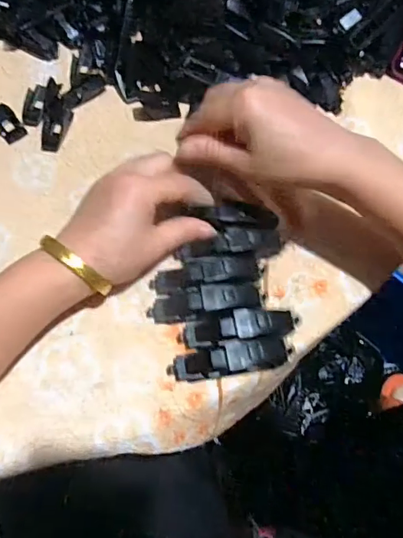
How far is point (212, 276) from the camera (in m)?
0.32
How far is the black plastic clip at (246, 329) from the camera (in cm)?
31.1
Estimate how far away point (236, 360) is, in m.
0.29
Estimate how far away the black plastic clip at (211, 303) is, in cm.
31.8
